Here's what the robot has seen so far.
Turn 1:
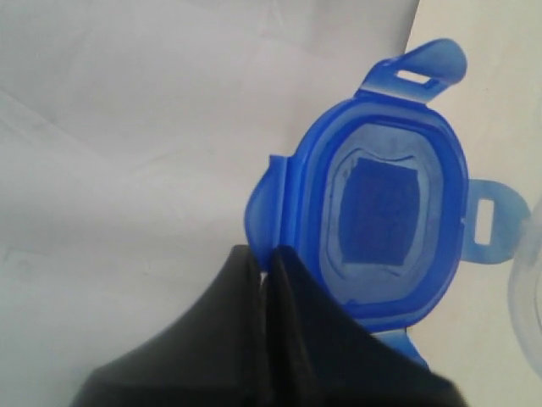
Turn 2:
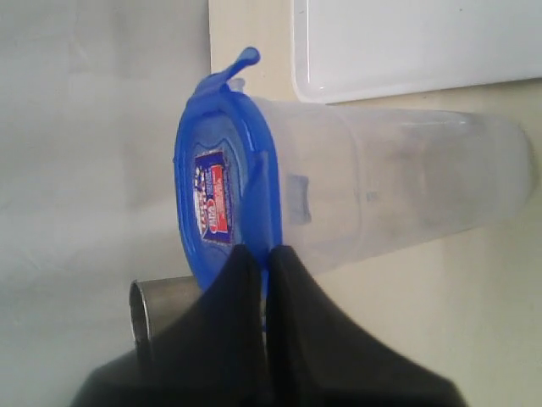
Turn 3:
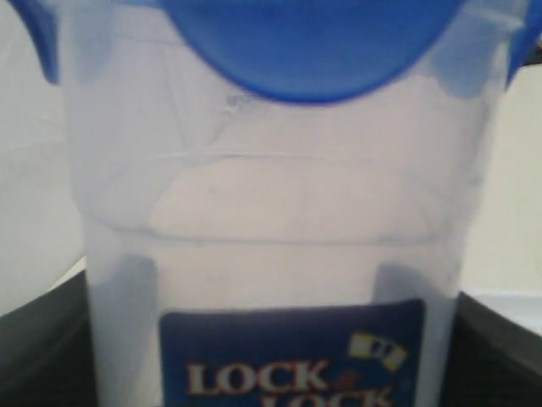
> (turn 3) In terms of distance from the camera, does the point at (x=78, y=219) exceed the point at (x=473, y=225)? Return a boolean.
True
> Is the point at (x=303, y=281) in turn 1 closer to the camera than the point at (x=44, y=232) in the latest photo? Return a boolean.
True
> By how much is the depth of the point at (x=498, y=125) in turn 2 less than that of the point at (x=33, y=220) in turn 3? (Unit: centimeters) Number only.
22.3
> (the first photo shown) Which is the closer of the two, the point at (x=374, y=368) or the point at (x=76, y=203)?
point at (x=374, y=368)
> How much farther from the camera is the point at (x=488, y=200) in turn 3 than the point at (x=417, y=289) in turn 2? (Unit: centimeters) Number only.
9.3
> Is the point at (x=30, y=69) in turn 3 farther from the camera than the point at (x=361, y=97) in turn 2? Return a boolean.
True
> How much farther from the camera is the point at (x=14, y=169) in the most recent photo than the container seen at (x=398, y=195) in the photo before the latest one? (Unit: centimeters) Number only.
25.8
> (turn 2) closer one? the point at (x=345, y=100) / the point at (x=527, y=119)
point at (x=527, y=119)
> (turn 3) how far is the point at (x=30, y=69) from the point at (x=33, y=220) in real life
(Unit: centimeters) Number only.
16.5
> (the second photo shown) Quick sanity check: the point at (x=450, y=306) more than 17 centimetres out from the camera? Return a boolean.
True
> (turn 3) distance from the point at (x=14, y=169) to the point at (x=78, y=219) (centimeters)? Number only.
9.3
